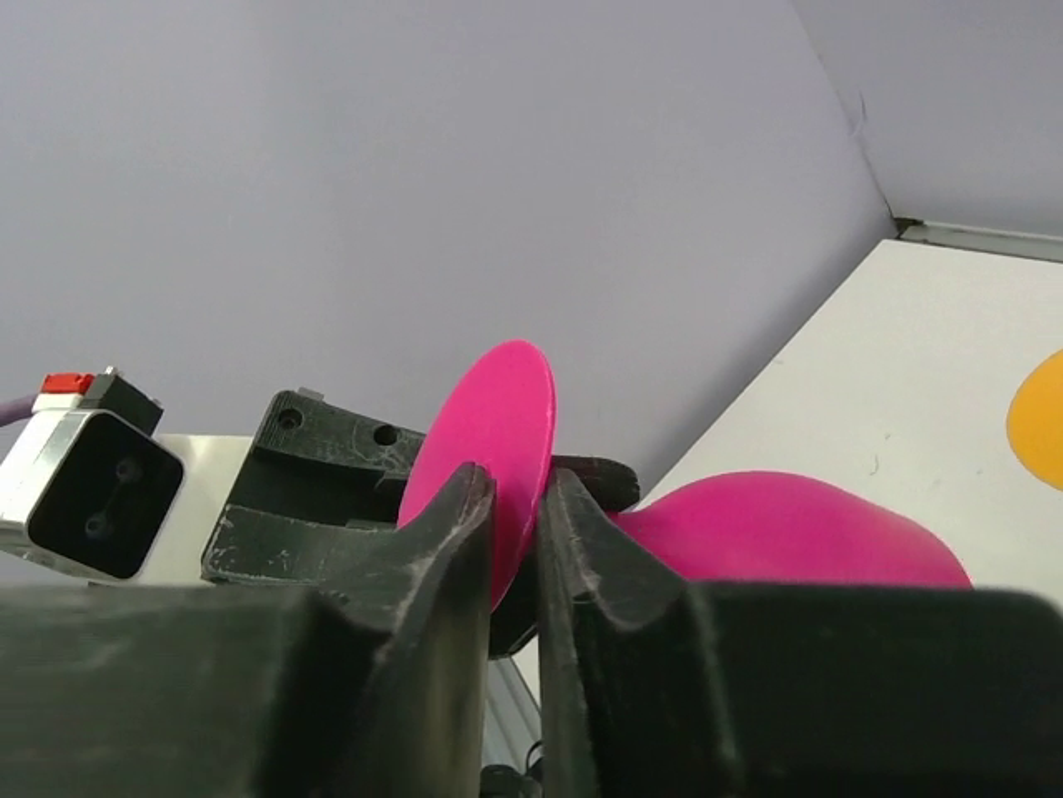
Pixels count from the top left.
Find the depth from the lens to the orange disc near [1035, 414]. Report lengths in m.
About 0.244 m
